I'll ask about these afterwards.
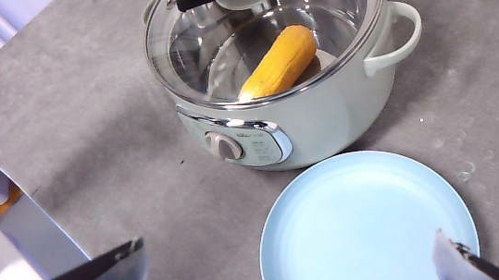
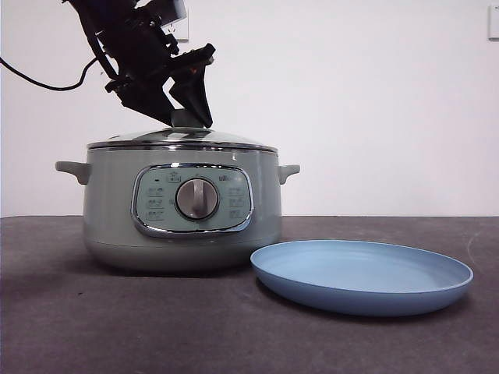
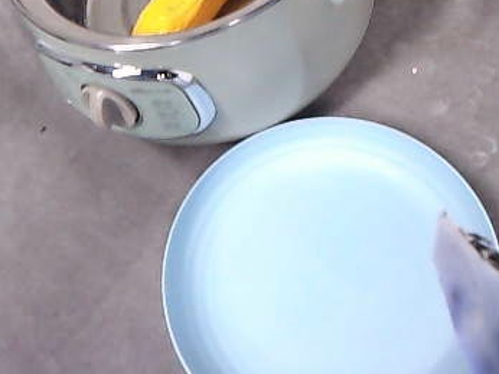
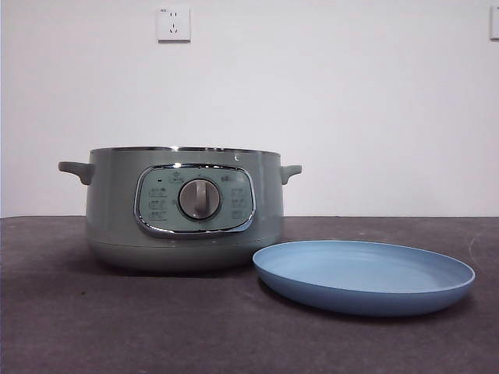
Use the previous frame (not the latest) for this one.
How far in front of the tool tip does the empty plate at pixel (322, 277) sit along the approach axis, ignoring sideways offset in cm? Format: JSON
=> {"estimate_cm": 22.3}
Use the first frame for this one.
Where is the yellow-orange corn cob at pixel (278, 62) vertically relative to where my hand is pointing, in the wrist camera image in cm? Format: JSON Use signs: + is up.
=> {"up_cm": 1.8}
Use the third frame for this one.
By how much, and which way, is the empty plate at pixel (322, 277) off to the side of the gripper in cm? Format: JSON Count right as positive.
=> {"right_cm": 6.5}
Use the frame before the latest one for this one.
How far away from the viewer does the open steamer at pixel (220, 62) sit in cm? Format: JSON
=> {"estimate_cm": 37.2}
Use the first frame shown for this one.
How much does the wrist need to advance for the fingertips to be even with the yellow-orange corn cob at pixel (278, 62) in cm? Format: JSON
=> {"estimate_cm": 33.4}
